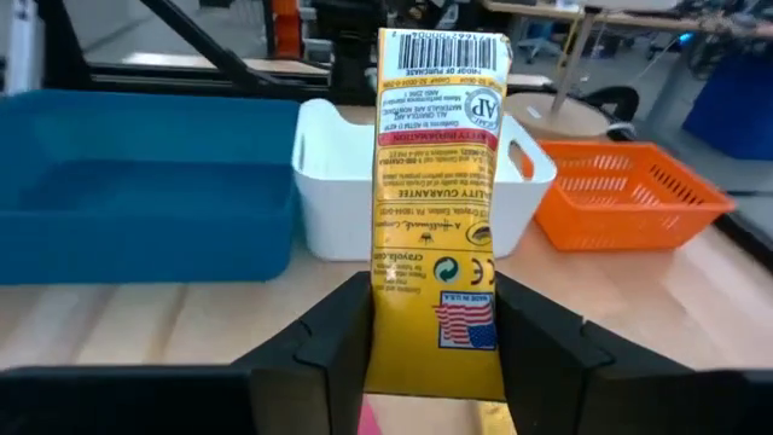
### Measured side to side, is the yellow packet at (437, 181) larger than 63 mm? Yes or no?
no

### How far away from the viewer does the yellow packet at (437, 181) sit in millimeters?
92 mm

### Looking at this picture, how long is the yellow packet at (437, 181) in millimeters?
87 mm

### Which one is more in the foreground, the orange tray at (628, 187) or the white tray at (338, 192)?
the white tray

### Estimate how far from the lens the teal tray at (133, 181) is. (in millimeters)
363 mm

